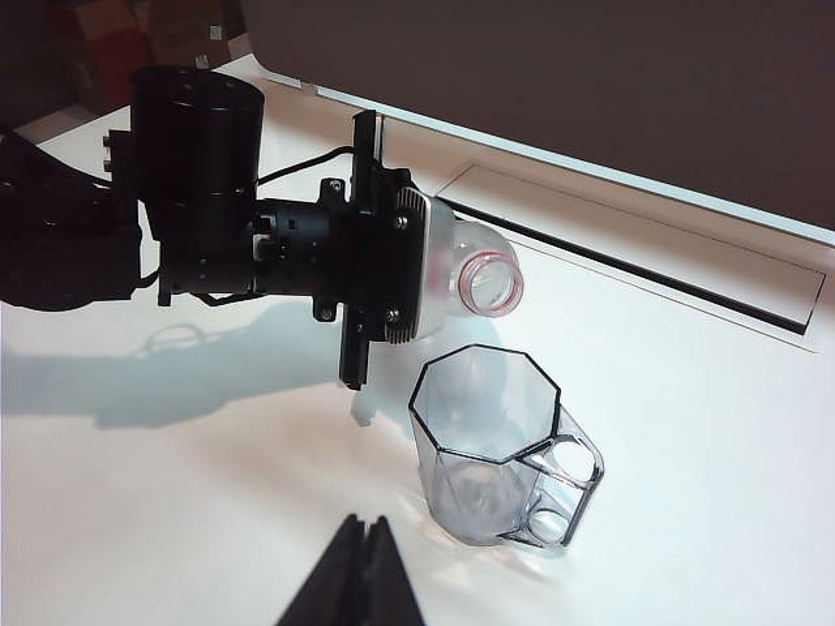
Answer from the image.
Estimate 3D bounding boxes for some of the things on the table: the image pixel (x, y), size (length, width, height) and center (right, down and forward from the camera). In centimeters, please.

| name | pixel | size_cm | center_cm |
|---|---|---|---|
| clear plastic mug | [462, 483] | [11.4, 8.6, 10.4] | [5.7, 8.2, 35.4] |

